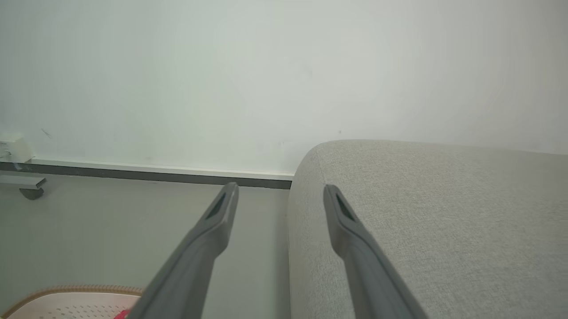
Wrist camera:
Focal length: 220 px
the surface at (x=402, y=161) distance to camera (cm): 37.5
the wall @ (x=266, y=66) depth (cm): 61.5
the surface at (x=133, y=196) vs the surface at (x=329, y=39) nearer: surface at (x=329, y=39)
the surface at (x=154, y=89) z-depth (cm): 65.1
